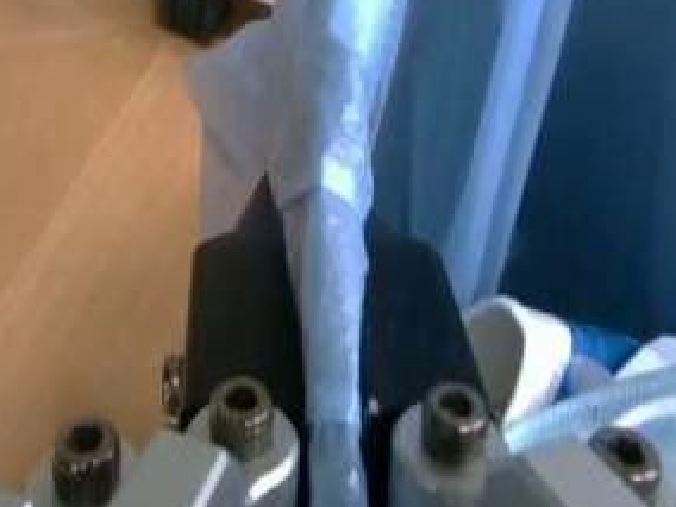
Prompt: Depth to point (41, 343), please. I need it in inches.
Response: roughly 19.2 inches

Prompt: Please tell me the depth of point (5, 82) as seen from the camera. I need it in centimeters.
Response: roughly 56.8 centimeters

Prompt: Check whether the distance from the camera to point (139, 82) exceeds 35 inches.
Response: no

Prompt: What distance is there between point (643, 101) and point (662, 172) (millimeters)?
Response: roughly 19 millimeters

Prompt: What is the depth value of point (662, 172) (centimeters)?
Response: roughly 24.4 centimeters

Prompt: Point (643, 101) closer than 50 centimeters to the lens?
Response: yes

